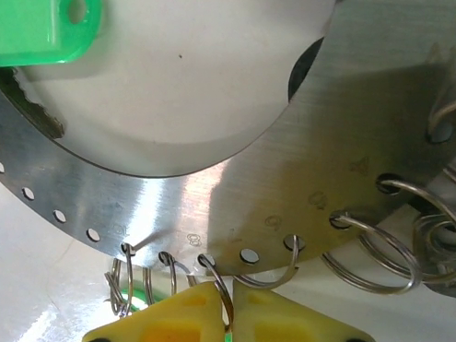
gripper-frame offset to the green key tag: Left: 4.3 cm, up: 6.8 cm and forward: 1.4 cm.
